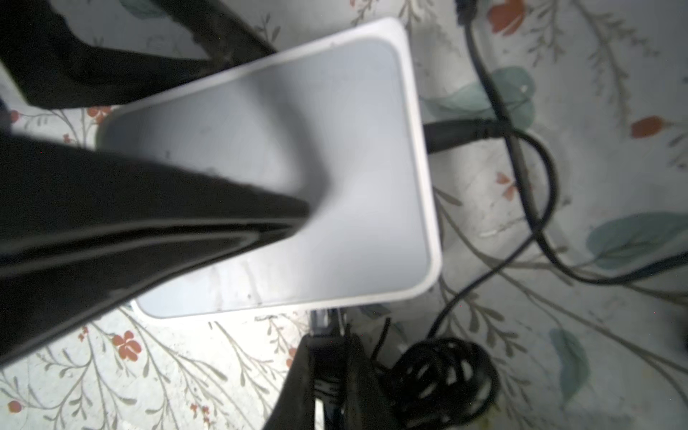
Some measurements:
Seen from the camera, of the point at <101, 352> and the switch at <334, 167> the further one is the point at <101, 352>.
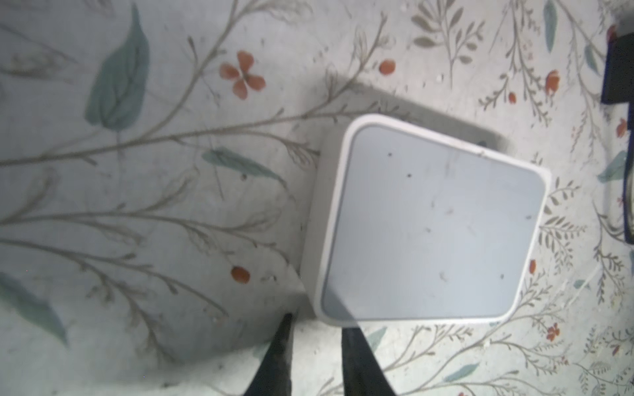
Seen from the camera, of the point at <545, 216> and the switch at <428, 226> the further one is the point at <545, 216>.
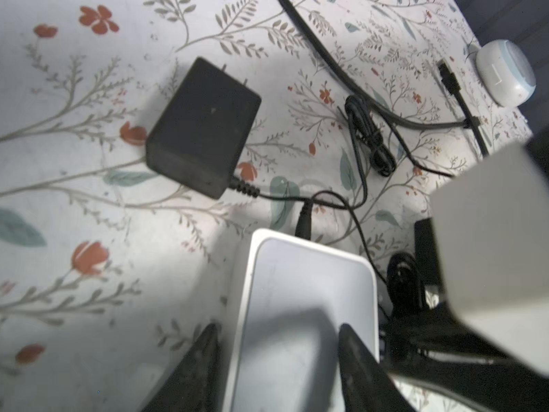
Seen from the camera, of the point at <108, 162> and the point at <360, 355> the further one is the point at <108, 162>.
